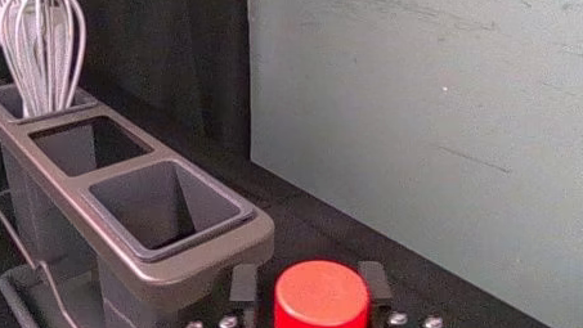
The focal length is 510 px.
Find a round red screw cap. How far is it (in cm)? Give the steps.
Pixel: (321, 297)
Edge pixels: (275, 317), (366, 323)
Span in pixels = √((366 - 275)² + (323 - 317)²) = 91 px
True span ≈ 2.3 cm
Depth = focal length × true span / span in pixels = 510 × 2.3 / 91 = 12.9 cm
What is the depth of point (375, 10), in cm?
77.7
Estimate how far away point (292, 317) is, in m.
0.13
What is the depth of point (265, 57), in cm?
98.6
